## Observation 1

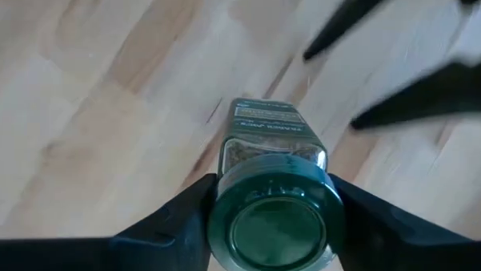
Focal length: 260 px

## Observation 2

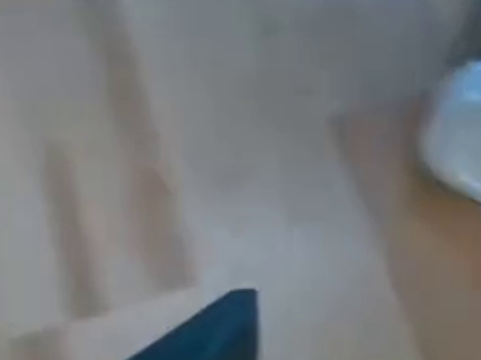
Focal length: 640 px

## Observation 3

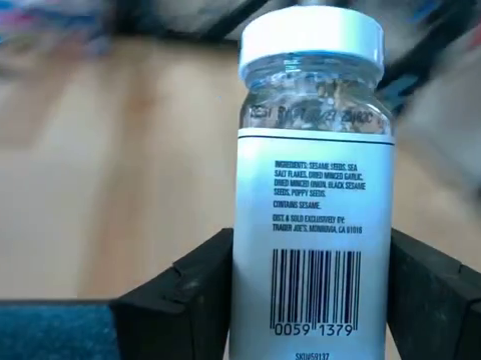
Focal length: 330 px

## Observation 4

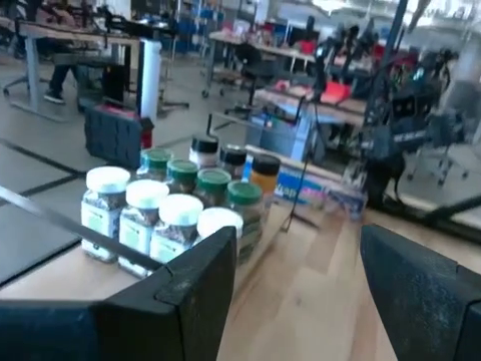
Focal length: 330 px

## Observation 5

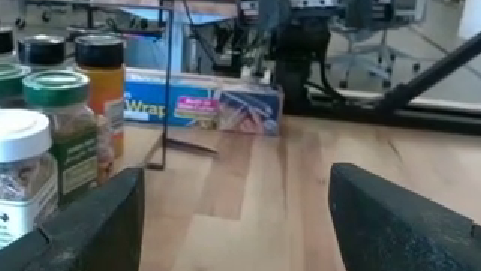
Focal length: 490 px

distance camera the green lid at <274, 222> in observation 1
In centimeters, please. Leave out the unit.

8

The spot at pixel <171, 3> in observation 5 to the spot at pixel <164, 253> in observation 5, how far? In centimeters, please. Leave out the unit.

187

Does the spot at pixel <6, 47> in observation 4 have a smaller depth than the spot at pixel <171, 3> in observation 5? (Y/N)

N

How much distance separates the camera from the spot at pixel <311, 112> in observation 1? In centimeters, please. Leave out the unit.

21

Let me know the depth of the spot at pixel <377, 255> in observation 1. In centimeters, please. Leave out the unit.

7

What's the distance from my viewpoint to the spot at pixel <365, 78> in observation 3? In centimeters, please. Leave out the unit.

8

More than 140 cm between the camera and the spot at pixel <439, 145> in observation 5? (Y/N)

N

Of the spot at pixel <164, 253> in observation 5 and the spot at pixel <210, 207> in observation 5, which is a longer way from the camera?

spot at pixel <210, 207> in observation 5

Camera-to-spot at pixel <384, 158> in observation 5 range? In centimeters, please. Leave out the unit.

64

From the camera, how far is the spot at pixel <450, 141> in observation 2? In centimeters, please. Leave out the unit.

15

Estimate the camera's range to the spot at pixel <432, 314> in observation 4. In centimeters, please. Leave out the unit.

6

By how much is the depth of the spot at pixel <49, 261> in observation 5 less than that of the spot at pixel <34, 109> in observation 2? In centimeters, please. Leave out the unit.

12

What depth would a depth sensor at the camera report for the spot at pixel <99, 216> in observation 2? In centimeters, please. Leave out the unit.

16

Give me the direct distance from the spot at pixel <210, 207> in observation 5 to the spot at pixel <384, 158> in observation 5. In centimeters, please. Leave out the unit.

27

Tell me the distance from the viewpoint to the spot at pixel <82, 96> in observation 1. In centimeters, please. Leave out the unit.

18

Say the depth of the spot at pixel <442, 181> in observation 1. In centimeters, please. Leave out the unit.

22

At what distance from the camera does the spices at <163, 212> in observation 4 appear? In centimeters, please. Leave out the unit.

33

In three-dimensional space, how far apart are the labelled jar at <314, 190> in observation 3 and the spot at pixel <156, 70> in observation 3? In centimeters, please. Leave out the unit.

40

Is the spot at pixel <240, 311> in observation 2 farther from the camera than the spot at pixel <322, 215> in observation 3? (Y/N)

Y

